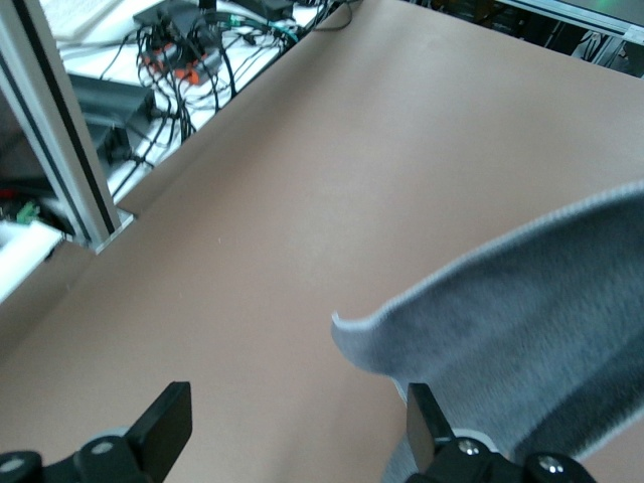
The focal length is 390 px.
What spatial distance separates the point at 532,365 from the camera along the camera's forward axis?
0.196 meters

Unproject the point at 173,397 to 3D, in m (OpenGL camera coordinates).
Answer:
(-0.053, -0.053, -0.135)

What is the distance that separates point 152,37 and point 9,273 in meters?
0.541

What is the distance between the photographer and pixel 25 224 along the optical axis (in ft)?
1.577

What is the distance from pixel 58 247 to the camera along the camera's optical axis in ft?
1.563

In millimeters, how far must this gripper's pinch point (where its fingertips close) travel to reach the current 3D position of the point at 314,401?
269

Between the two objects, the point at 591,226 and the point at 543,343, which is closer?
the point at 591,226

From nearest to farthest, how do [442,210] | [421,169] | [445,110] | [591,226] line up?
[591,226], [442,210], [421,169], [445,110]

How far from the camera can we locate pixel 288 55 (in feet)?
2.929

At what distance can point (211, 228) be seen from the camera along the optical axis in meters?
0.536

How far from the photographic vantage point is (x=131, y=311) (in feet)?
1.449

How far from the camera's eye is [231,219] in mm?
552

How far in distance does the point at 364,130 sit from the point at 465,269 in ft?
2.010

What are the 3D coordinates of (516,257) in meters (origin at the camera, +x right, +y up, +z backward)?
(0.084, -0.005, -0.170)

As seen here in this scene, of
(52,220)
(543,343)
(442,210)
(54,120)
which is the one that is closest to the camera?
(543,343)

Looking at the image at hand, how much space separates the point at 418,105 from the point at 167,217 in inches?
22.99

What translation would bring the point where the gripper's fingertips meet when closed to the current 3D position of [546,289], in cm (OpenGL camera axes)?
(11.1, 4.2, -1.2)

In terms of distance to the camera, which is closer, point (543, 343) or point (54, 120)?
point (543, 343)

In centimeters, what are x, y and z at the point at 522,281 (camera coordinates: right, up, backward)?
(9.1, -1.6, -17.8)

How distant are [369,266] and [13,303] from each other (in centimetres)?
42.1

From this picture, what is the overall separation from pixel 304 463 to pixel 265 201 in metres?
0.354

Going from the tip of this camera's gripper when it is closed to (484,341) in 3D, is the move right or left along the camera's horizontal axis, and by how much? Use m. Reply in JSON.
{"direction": "right", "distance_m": 0.095}

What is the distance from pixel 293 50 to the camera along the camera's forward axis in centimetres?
91.1

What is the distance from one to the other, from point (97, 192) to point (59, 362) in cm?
18.7

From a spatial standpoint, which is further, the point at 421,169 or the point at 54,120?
the point at 421,169

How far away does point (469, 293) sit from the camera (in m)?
0.190

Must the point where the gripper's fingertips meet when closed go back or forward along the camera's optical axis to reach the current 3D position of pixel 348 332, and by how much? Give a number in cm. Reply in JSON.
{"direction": "forward", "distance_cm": 6.2}
